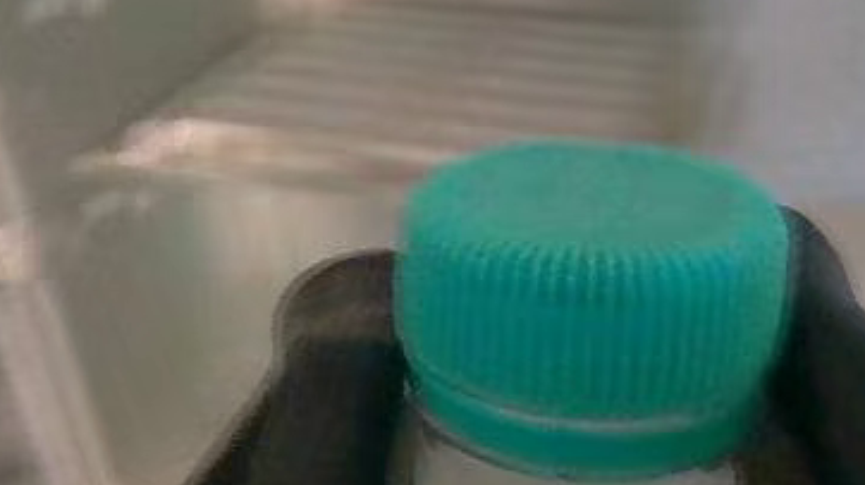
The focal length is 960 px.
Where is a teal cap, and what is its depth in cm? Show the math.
Position in the image: (593, 292)
Opposite edges: (395, 299), (784, 320)
Apparent size = sqrt((784 - 395)^2 + (320 - 299)^2) = 390 px
Physical size ≈ 2.9 cm
Distance from the camera = focal length * physical size / apparent size = 960 * 2.9 / 390 = 7.1 cm
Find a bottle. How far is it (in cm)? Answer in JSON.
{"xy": [584, 383], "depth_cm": 6.7}
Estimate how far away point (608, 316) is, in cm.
6.5
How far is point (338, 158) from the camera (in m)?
0.540
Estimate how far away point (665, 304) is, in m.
0.065
